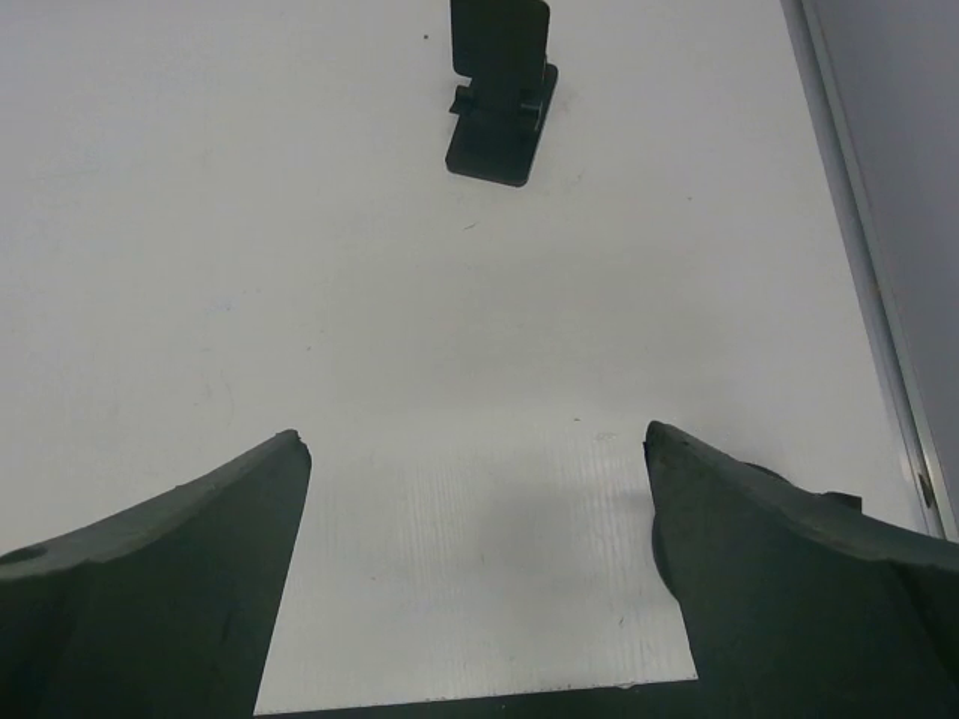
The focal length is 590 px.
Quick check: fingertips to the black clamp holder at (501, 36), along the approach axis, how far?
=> About 34.1 centimetres.
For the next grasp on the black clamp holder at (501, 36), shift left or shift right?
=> It's right for the black clamp holder at (501, 36).
